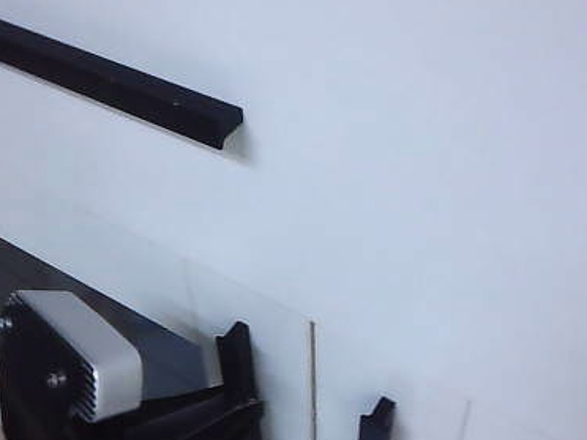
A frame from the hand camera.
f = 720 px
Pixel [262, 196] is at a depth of 27 centimeters.
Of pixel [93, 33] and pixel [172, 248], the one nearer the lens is pixel [93, 33].
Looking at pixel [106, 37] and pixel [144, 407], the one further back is pixel [144, 407].
